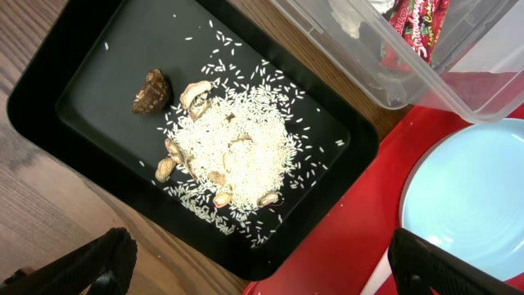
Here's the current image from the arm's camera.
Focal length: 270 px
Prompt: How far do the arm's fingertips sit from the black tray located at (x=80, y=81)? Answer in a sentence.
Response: Right now, the black tray located at (x=80, y=81) is 24.5 centimetres from the gripper tips.

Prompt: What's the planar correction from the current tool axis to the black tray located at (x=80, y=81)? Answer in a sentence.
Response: Aligning the claw with the black tray located at (x=80, y=81) in the gripper frame takes 16.9 centimetres left and 2.0 centimetres up.

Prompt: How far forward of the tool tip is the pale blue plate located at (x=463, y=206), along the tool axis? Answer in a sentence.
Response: The forward distance from the fingertips along the tool axis to the pale blue plate located at (x=463, y=206) is 16.2 centimetres.

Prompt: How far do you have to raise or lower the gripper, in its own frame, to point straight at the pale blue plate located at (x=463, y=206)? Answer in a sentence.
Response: The TCP, moving up or down in the tool frame to center on the pale blue plate located at (x=463, y=206), needs to go 11.2 centimetres down.

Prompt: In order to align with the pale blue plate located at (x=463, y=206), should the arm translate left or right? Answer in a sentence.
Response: Compared with the jaws, the pale blue plate located at (x=463, y=206) is off to the right.

